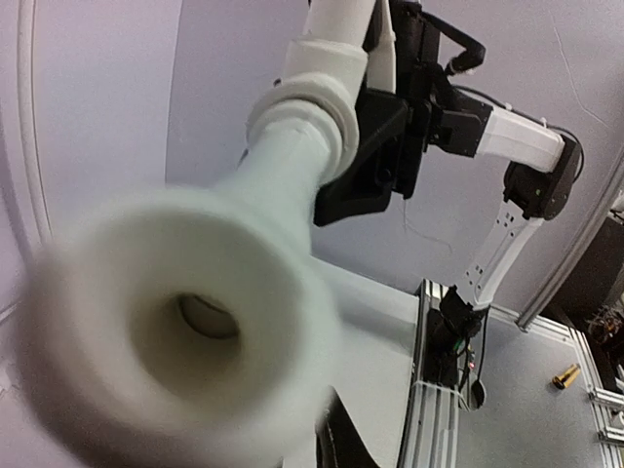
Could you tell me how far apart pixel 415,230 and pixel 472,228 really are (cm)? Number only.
13

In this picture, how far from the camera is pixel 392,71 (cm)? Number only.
17

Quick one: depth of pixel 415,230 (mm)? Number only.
722

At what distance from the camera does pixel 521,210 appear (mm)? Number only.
415

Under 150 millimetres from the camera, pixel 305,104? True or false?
True.

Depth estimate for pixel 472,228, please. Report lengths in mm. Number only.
676

